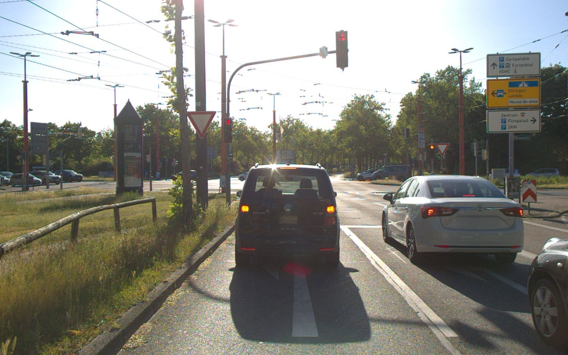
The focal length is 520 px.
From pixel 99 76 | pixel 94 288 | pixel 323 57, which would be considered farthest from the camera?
pixel 99 76

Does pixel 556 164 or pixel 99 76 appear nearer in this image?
pixel 99 76

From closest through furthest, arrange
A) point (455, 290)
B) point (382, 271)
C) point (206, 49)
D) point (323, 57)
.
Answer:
point (455, 290) → point (382, 271) → point (206, 49) → point (323, 57)

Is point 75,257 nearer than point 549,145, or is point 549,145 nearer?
point 75,257

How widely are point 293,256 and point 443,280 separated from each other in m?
2.42

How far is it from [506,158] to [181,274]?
72260 millimetres

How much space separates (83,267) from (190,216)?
5.54 metres

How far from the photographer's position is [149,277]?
6760 mm

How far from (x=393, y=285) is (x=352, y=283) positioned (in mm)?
581

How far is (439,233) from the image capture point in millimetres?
8177

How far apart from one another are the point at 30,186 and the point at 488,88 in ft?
145

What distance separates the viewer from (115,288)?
6.14 metres

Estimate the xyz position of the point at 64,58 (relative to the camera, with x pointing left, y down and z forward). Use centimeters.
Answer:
(981, -507, 2332)

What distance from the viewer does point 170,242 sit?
29.3 feet

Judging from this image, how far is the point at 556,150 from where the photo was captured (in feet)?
216

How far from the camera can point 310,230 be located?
25.9 feet

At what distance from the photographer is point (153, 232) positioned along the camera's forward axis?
1002 cm

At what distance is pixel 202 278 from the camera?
300 inches

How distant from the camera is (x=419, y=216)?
872cm

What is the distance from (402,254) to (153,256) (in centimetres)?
458

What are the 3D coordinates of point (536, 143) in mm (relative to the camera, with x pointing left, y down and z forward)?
(-32547, -4138, 66108)

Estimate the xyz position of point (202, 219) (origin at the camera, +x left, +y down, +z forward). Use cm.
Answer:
(189, 92, 1206)
